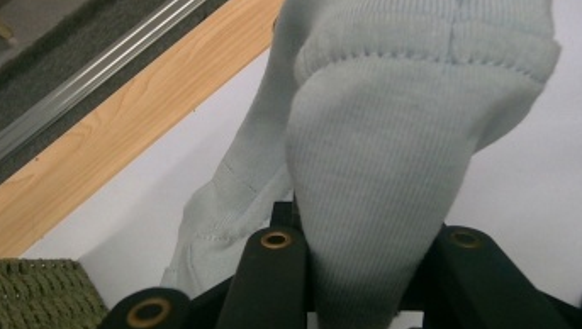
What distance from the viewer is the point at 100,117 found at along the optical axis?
426 millimetres

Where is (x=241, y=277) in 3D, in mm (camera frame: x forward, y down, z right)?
(66, 20, -9)

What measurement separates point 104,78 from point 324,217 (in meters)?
1.25

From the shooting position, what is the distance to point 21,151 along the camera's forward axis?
112.8 centimetres

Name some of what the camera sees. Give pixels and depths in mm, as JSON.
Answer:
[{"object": "cuff", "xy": [391, 153], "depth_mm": 70}]

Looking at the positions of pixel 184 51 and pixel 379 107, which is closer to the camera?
pixel 379 107

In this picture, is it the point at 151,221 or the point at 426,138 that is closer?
the point at 426,138

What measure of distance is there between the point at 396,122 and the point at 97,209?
1.250 feet

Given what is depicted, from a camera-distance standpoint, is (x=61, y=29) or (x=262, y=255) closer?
(x=262, y=255)

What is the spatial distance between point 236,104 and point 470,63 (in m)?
0.33

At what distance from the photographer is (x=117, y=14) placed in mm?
1194

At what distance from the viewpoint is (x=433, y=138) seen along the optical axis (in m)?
0.07

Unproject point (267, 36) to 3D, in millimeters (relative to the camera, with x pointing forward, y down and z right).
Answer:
(422, -147, -27)

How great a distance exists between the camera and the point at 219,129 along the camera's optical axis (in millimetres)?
379

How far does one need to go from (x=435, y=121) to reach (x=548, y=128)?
0.34 meters

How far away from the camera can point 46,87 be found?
116.5cm

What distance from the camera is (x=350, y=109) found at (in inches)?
2.79

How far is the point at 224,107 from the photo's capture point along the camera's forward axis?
38.4 cm
